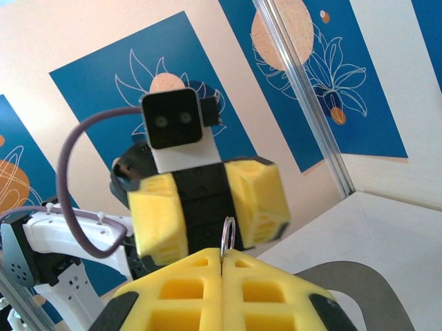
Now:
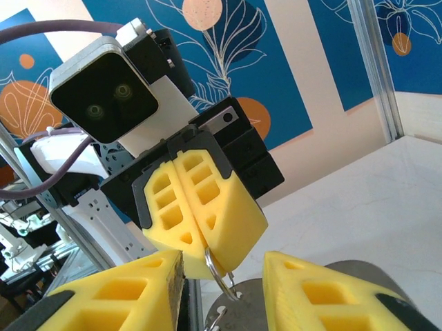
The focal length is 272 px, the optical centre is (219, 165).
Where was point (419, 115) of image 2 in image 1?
[364, 173]
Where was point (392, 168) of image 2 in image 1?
[349, 222]
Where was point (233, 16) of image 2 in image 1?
hidden
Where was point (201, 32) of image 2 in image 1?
hidden
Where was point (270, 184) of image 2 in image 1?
moved
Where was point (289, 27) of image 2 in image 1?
[244, 104]
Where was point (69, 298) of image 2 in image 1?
on the gripper
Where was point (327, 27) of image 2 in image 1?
[277, 103]
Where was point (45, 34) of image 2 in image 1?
[18, 116]
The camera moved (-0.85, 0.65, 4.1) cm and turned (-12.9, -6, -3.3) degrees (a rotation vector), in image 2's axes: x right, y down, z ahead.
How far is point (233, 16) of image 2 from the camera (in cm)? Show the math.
Same point in image 1: hidden, so can't triangulate
Depth ≈ 70.5 cm
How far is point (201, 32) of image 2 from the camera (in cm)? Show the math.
Same point in image 1: hidden, so can't triangulate
Depth ≈ 70.7 cm
